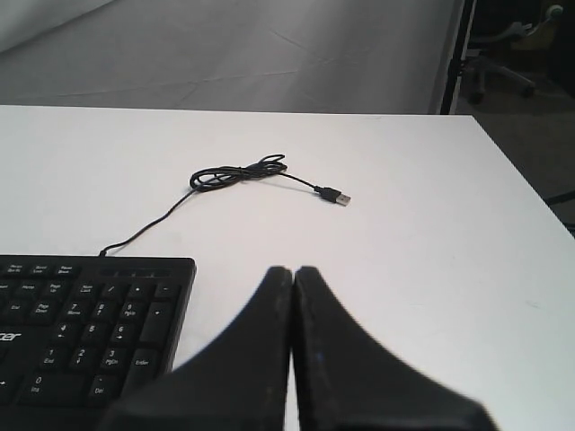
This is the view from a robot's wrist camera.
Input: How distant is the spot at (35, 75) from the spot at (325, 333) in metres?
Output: 1.227 m
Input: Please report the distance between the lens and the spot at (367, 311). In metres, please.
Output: 0.351 m
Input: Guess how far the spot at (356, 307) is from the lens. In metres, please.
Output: 0.355 m
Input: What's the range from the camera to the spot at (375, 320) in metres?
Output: 0.345 m
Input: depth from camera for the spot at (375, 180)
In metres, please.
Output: 0.522 m
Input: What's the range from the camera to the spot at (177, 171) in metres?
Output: 0.527 m
